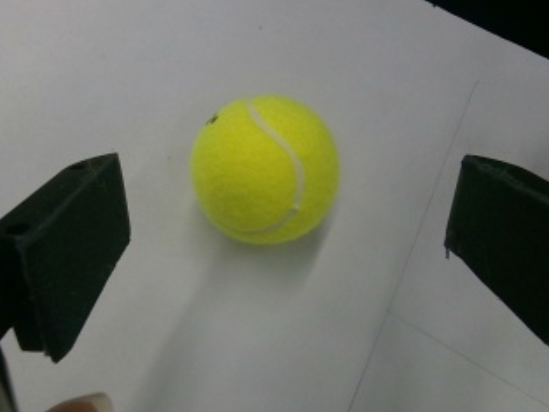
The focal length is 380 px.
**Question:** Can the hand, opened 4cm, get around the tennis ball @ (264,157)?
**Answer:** No

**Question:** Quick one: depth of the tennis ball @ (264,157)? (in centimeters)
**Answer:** Approx. 14cm

